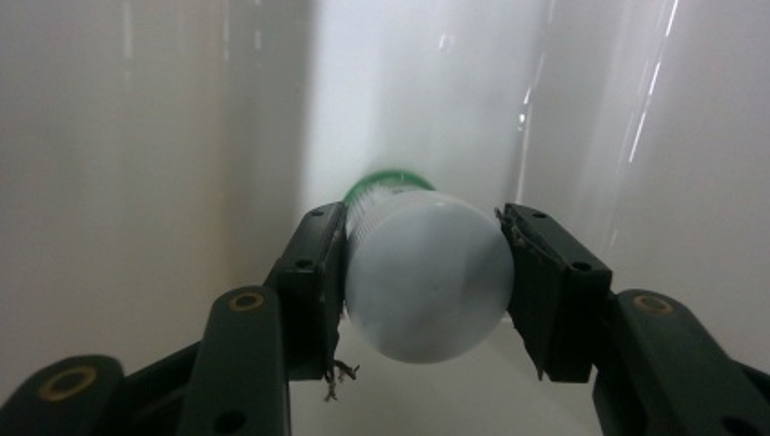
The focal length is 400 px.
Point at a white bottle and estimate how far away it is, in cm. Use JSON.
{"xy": [427, 277], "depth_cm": 8.8}
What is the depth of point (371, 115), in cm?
14.6
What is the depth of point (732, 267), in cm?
16.9
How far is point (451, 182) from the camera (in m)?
0.154
